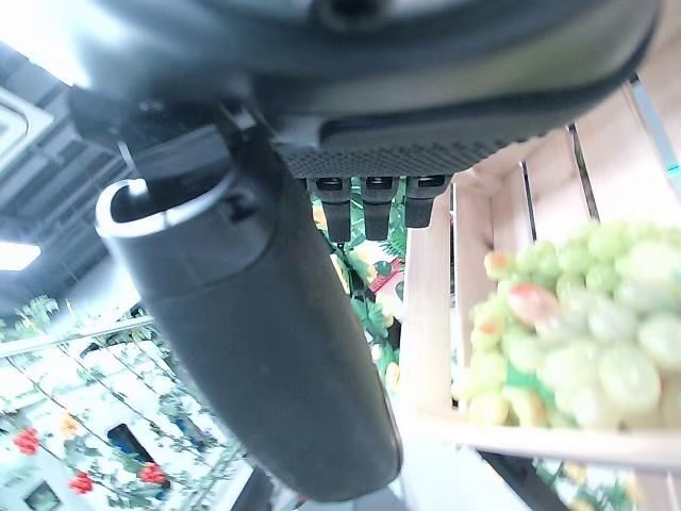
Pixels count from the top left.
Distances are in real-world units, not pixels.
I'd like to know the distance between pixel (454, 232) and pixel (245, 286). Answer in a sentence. The real-world distance between pixel (454, 232) and pixel (245, 286) is approximately 43.6 centimetres.
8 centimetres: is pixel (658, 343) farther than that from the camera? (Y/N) Y
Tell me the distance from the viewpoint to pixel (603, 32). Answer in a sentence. From where the picture was taken, pixel (603, 32) is about 4.1 centimetres away.
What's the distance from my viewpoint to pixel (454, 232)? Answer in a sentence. The distance between the lens and pixel (454, 232) is 45.1 centimetres.
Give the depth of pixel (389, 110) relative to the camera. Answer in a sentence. Measured from the camera, pixel (389, 110) is 5.0 centimetres away.
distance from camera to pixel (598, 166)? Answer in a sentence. In camera coordinates, pixel (598, 166) has a depth of 34.7 centimetres.
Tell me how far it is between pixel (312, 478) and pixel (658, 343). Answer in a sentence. Between pixel (312, 478) and pixel (658, 343), the distance is 17.4 centimetres.
